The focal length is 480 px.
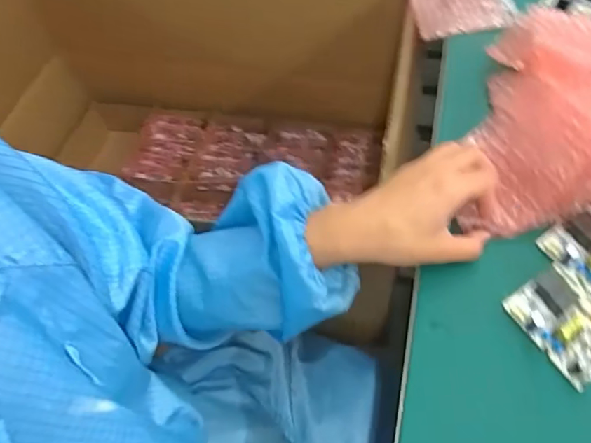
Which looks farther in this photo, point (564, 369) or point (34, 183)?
point (564, 369)

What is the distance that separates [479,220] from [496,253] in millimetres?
32

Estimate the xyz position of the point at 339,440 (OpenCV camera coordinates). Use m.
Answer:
(0.051, 0.234, 0.512)

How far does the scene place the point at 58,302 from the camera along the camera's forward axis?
0.301 m

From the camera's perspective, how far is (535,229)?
0.387m

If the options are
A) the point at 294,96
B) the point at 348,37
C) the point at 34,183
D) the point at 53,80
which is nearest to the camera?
the point at 34,183

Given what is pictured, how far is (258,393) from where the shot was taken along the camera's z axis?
0.543 metres

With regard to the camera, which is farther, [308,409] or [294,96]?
[294,96]

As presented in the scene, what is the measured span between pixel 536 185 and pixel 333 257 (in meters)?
0.190

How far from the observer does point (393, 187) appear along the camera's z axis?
0.374 m

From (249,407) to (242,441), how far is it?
3.7 centimetres

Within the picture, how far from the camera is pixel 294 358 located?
589mm

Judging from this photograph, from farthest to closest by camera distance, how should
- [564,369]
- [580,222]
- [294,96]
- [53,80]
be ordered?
[53,80], [294,96], [580,222], [564,369]

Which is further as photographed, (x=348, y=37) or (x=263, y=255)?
(x=348, y=37)

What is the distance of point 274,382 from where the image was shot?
56.5 centimetres

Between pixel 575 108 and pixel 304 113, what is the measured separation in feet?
1.852

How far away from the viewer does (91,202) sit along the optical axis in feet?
1.303

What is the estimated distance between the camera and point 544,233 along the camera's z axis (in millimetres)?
385

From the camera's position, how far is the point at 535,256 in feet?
1.252

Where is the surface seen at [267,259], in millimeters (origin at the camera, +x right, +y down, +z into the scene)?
(-18, 29, 378)

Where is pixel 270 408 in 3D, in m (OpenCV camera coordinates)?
(-0.022, 0.202, 0.531)

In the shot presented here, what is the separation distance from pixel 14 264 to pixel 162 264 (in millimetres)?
128

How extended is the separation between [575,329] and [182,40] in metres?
0.752
